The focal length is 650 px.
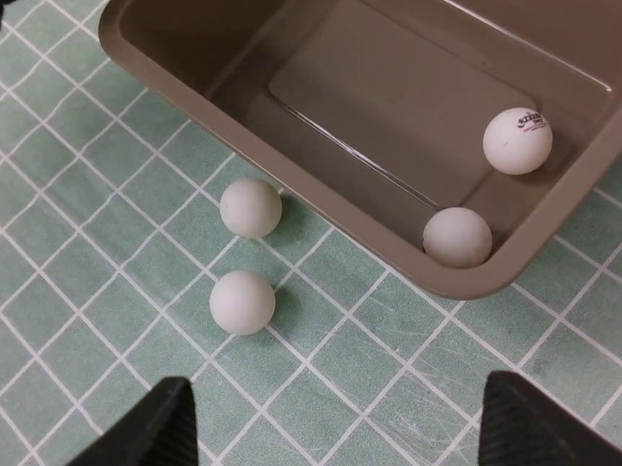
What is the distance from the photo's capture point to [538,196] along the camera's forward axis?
402mm

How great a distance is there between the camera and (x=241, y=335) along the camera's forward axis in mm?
415

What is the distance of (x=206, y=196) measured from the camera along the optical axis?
0.46m

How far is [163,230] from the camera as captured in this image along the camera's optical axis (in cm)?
45.7

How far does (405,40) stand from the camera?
0.47 metres

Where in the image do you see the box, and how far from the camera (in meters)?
(386, 76), 0.460 meters

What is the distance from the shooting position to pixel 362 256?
0.42 meters

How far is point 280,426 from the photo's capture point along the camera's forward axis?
1.276 feet

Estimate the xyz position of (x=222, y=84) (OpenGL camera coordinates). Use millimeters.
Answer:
(-65, 110, -487)

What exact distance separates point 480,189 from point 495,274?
0.394ft

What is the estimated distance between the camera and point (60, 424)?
1.376ft

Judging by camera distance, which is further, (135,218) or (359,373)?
(135,218)

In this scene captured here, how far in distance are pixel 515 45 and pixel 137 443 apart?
42.3 cm

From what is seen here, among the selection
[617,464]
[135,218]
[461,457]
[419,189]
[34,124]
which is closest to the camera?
[617,464]

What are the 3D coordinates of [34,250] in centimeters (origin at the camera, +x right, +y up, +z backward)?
(-19.9, -1.3, -47.4)

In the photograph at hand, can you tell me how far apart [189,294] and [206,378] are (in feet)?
0.19

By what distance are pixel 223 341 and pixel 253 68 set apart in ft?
0.67

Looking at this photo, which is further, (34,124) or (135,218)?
(34,124)
